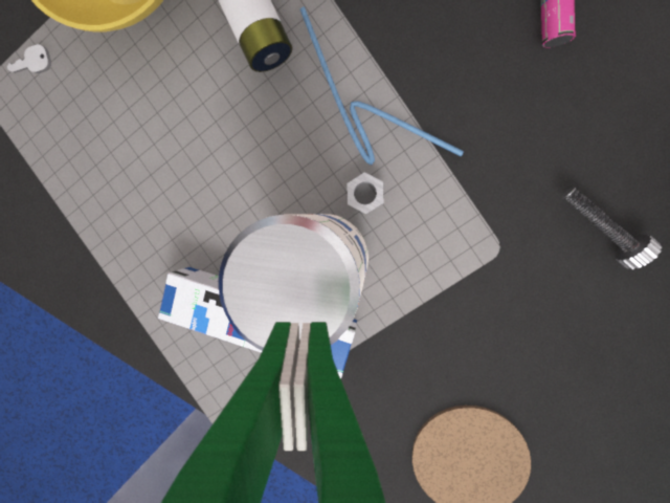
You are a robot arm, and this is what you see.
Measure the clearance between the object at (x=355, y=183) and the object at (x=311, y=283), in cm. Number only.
1.1
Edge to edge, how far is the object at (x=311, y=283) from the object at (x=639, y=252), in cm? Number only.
13.7
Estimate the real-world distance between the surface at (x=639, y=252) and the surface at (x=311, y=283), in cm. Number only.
22.0
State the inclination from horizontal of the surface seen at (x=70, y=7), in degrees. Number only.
46
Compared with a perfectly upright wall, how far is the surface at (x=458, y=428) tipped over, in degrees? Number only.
90
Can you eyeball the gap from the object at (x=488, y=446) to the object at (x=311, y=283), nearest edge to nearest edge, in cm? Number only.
11.7
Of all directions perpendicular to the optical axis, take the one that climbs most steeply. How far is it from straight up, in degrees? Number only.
81
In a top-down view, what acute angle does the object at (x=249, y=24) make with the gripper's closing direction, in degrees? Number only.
64
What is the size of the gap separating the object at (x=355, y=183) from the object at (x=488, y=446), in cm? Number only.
16.4
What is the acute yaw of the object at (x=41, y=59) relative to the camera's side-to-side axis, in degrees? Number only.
13
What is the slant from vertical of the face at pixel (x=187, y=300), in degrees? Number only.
90
